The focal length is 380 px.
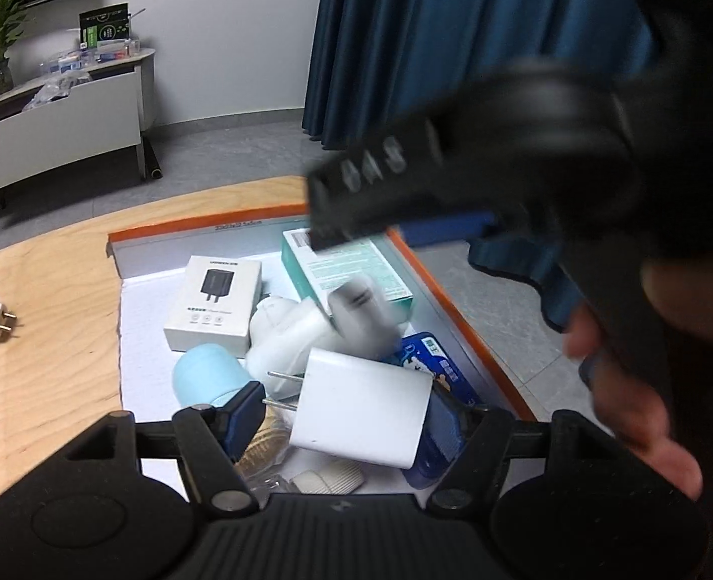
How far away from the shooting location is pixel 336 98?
132.0 cm

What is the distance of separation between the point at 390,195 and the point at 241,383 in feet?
0.458

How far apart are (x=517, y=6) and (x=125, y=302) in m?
1.000

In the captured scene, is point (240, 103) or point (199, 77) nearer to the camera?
point (199, 77)

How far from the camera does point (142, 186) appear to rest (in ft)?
3.578

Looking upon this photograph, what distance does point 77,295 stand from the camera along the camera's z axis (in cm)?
25.8

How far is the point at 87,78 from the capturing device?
28.93 inches

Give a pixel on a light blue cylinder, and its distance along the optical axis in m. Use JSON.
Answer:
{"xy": [205, 375], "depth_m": 0.184}

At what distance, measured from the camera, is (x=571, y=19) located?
21.70 inches

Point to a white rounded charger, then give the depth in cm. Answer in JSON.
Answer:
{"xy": [363, 312], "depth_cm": 18.6}

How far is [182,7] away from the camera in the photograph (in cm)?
101.2

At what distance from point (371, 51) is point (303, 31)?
1.564 feet

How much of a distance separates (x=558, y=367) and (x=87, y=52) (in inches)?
66.88

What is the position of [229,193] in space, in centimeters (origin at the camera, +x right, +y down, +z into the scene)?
(-14.4, -11.1, 40.3)

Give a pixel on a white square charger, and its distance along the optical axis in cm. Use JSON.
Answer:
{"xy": [363, 421], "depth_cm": 13.1}

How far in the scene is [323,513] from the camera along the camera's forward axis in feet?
0.182

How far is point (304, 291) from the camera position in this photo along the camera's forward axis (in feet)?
0.911

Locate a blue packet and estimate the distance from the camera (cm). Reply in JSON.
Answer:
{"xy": [439, 363], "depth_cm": 23.1}

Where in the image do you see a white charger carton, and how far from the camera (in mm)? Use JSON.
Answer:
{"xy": [215, 305], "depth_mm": 240}

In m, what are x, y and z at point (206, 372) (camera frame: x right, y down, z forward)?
(-0.080, 0.044, 0.185)

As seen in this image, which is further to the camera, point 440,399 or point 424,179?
point 440,399

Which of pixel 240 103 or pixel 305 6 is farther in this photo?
pixel 240 103

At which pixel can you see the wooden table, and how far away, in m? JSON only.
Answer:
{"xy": [34, 363], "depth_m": 0.202}
